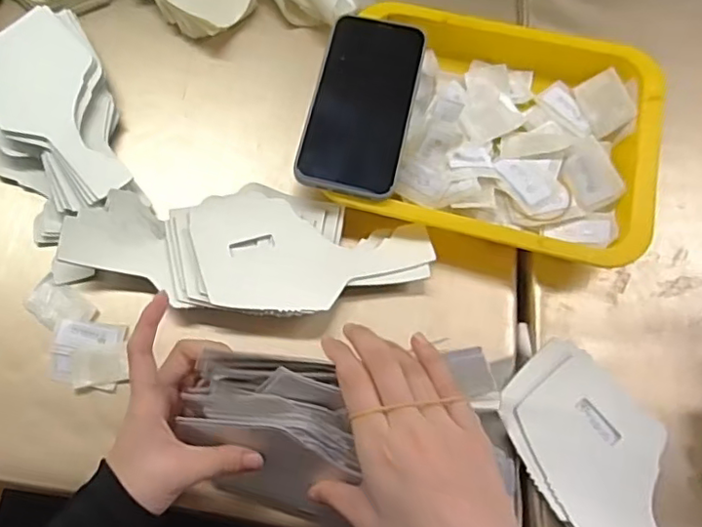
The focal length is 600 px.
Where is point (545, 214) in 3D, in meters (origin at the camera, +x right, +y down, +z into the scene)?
(0.149, -0.040, 0.508)

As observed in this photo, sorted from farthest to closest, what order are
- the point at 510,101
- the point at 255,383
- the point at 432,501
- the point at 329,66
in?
the point at 510,101
the point at 329,66
the point at 255,383
the point at 432,501

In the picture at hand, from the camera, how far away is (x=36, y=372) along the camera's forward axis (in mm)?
425

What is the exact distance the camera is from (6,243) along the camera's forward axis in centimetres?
45.1

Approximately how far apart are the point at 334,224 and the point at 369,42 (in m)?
0.156

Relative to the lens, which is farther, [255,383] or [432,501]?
[255,383]

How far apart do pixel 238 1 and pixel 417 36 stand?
0.556 feet

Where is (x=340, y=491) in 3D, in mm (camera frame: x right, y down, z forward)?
(-9, 139, 372)

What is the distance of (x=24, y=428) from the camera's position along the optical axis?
1.353 ft

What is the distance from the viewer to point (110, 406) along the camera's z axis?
0.435m

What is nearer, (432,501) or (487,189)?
(432,501)

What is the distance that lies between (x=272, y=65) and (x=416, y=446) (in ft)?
1.175

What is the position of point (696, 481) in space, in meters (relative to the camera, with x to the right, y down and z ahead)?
(0.237, 0.153, 0.475)

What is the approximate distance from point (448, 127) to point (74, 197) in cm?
29.9

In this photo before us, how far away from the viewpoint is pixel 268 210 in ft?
1.552

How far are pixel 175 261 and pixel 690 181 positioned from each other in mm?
437

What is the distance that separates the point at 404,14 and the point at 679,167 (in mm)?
269

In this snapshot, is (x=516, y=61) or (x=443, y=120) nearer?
(x=443, y=120)

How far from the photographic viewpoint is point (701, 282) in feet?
1.713

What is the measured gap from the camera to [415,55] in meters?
0.501

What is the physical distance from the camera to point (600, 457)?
46.0 cm

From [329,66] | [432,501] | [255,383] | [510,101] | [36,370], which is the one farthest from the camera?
[510,101]

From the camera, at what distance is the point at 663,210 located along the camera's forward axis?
54.1 cm
